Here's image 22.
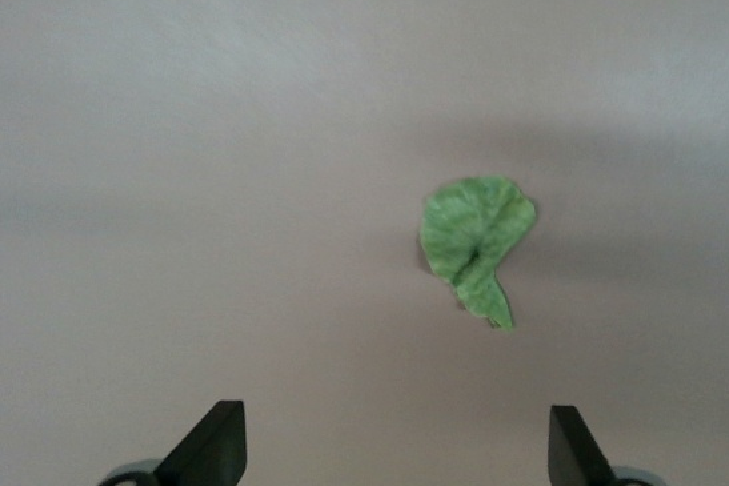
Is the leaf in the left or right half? right
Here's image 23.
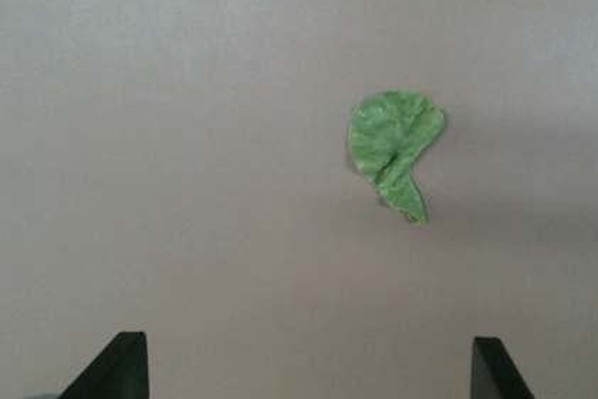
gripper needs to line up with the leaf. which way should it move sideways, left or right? right
